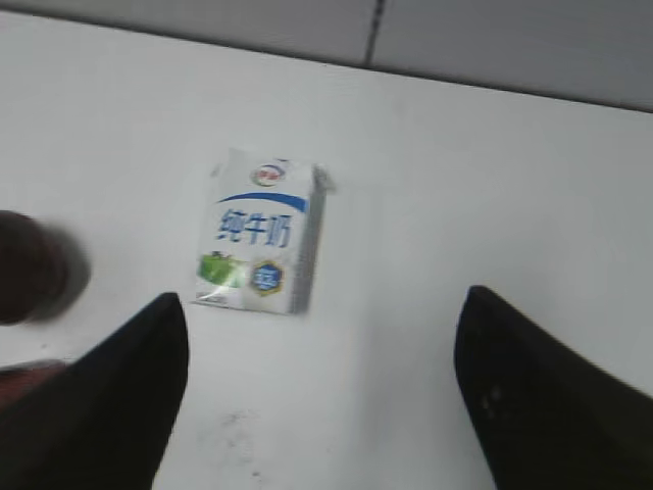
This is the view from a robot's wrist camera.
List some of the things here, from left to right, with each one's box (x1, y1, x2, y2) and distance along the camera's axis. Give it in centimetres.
dark brown round object: [0, 210, 67, 325]; 30.9 cm
white milk carton: [195, 150, 315, 313]; 31.6 cm

